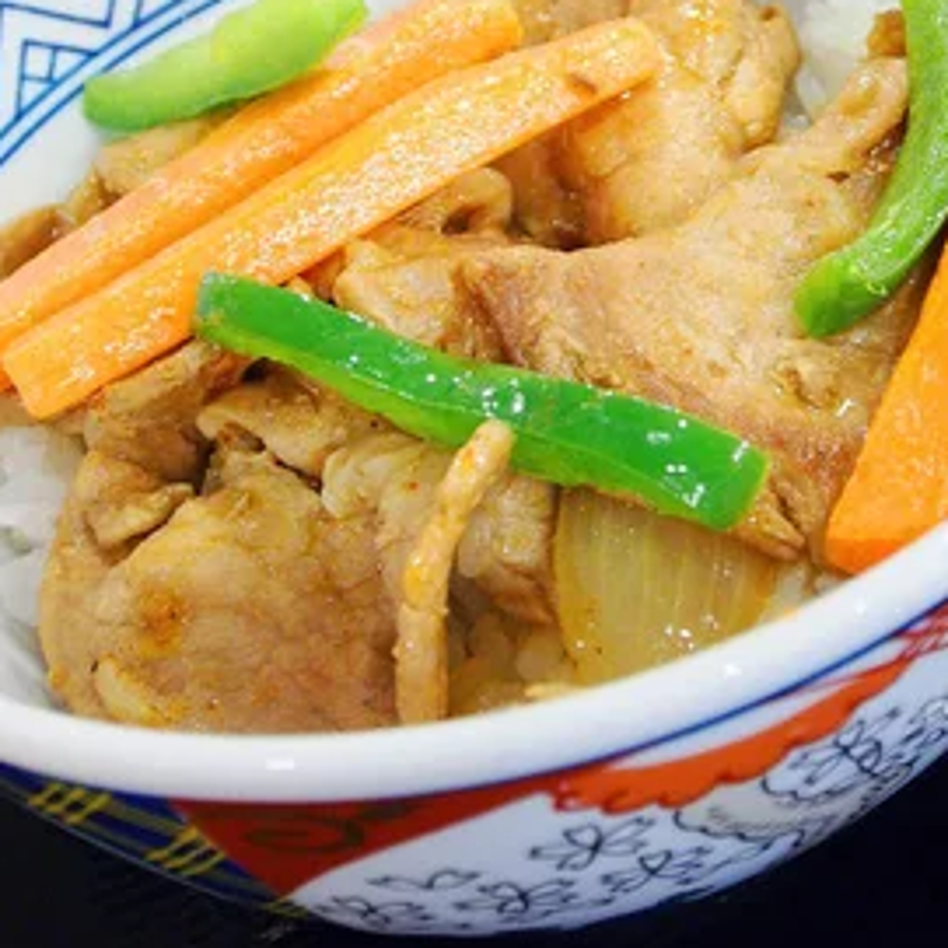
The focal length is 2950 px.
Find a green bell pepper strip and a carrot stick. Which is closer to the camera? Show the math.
Green bell pepper strip: at (487, 393), depth ≈ 29.1 cm
Carrot stick: at (330, 201), depth ≈ 32.5 cm
Comparison: 29.1 < 32.5
Closer to the camera: green bell pepper strip
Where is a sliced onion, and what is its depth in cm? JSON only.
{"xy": [648, 585], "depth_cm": 28.3}
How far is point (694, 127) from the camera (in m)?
0.331
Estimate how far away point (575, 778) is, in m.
0.248
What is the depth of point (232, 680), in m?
0.289
